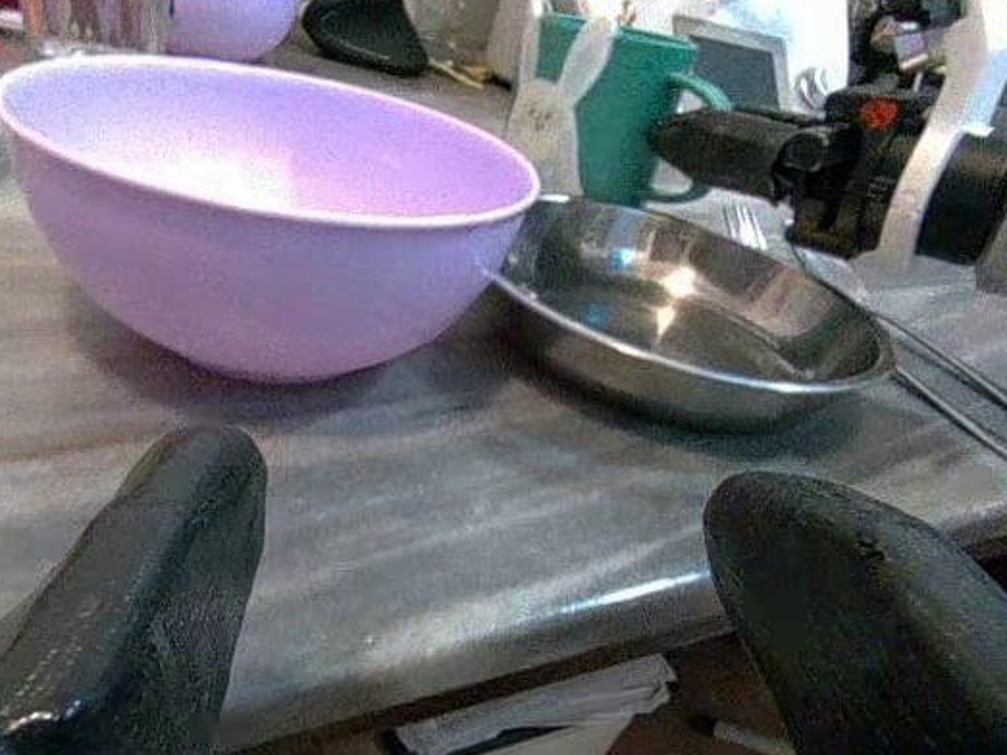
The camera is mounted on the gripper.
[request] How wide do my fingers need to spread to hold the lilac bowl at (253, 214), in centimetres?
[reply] 12
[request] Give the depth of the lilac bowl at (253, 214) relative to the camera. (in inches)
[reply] 6
